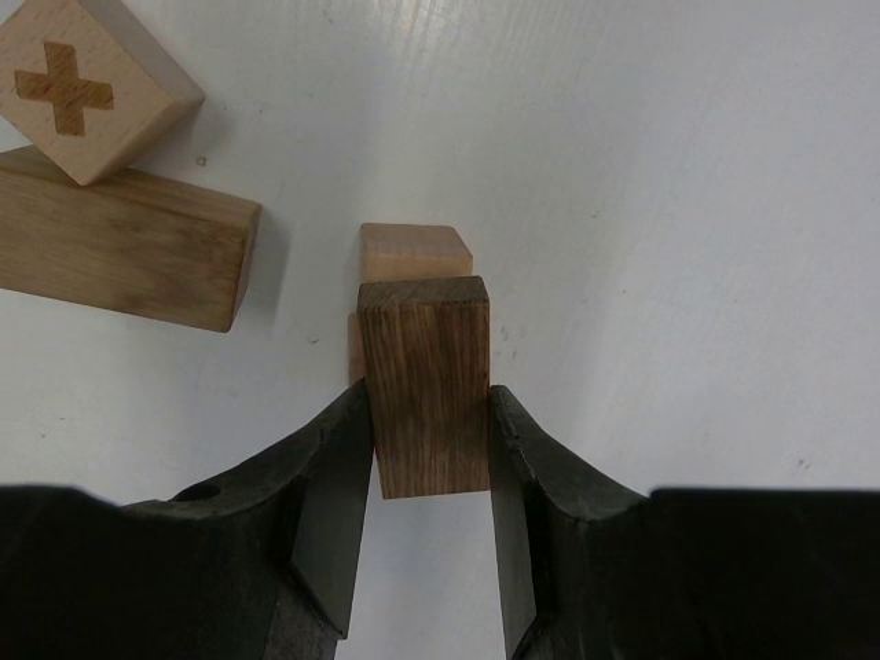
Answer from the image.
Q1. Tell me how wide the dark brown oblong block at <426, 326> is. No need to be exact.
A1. About 0.03 meters across.

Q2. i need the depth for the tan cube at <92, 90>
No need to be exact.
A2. It's roughly 0.11 meters from the lens.

